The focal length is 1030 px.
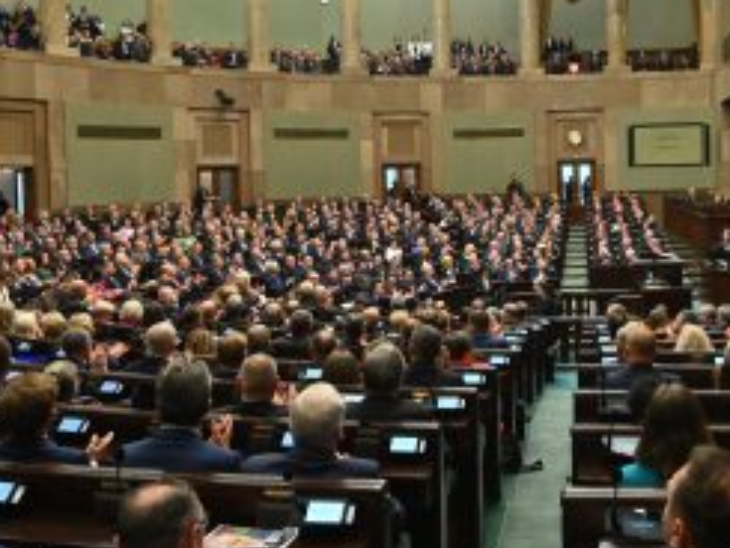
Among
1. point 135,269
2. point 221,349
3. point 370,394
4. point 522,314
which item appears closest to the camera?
point 370,394

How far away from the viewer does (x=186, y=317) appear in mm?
8385

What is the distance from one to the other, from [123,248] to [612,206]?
38.7ft

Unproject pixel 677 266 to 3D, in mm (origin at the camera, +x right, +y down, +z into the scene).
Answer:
(4150, -97, 13246)

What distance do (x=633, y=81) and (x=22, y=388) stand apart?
2616cm

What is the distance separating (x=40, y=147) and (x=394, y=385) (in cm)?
1930

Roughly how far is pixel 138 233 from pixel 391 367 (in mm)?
14226

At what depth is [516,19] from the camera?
3419 cm

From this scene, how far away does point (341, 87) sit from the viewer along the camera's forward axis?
28163 mm

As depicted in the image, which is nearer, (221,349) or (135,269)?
(221,349)

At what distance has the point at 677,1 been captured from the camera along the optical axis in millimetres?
33226

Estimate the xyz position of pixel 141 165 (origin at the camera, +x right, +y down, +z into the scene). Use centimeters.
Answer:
(-509, -259, 2486)

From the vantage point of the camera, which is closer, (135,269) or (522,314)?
(522,314)

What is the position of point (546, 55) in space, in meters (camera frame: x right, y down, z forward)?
(5.31, -6.39, 29.25)

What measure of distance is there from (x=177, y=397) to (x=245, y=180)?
916 inches

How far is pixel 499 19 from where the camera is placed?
34464mm

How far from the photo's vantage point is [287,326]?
8173 mm

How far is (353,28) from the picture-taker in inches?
1105

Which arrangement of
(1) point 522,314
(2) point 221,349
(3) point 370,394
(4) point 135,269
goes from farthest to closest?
(4) point 135,269 → (1) point 522,314 → (2) point 221,349 → (3) point 370,394

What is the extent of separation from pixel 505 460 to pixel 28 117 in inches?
711

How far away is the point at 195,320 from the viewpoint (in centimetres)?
821

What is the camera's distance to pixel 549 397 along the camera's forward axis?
9335 mm
